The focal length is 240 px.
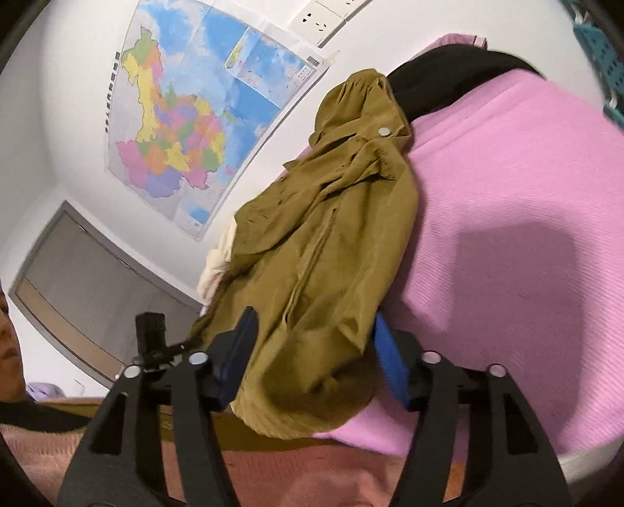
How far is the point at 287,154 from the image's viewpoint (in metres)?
0.616

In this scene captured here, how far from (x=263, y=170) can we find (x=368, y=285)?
0.631 metres

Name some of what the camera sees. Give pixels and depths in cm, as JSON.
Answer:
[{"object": "map", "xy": [202, 129], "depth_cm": 58.6}, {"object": "black garment", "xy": [440, 82], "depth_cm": 20.5}]

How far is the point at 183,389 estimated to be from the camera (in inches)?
2.34

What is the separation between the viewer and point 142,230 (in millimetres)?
1137

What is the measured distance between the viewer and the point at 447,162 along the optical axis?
172mm

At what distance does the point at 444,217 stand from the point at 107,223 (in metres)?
1.877

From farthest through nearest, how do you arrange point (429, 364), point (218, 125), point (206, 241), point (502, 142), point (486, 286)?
point (206, 241), point (218, 125), point (502, 142), point (486, 286), point (429, 364)

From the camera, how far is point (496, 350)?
0.081 m

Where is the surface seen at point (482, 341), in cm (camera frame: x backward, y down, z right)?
(-9.0, 4.3, 8.2)

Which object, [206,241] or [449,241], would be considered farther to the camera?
[206,241]

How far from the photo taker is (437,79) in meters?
0.206

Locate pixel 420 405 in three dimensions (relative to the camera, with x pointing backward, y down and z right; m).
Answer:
(-0.063, 0.051, 0.036)

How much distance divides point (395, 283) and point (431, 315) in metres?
0.043

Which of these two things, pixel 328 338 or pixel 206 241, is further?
pixel 206 241

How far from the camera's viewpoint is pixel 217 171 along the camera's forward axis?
0.707m

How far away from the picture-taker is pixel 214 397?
0.203 feet

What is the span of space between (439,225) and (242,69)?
0.563 metres
